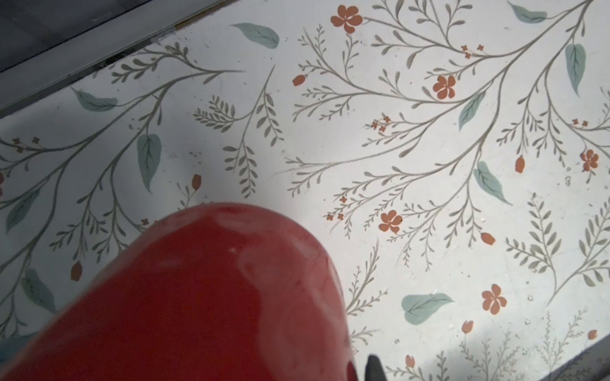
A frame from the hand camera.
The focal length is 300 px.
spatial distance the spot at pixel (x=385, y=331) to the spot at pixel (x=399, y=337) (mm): 9
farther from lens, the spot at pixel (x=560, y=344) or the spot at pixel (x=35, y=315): spot at pixel (x=35, y=315)
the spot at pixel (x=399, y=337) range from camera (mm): 177
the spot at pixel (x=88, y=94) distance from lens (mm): 210
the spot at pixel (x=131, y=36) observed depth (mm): 226
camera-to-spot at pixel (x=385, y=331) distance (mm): 178
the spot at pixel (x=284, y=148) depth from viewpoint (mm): 194
